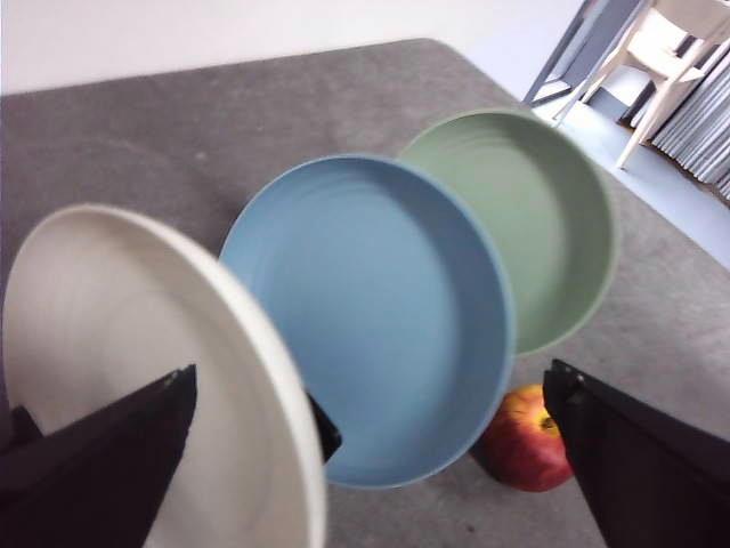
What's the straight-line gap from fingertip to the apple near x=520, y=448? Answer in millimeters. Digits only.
272

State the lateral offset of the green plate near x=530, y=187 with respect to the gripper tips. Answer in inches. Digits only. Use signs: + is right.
5.0

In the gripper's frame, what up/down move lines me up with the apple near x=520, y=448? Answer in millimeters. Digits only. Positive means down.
170

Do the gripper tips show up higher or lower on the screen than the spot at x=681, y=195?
lower

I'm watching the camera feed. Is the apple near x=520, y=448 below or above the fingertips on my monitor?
below

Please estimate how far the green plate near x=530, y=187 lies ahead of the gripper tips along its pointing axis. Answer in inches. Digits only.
11.7

